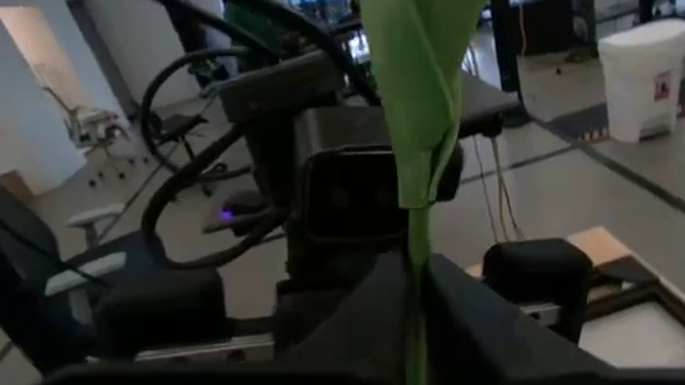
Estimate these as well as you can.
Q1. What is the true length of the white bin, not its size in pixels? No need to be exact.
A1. My estimate is 0.7 m.

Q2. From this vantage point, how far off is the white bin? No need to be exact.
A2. 2.6 m, roughly.

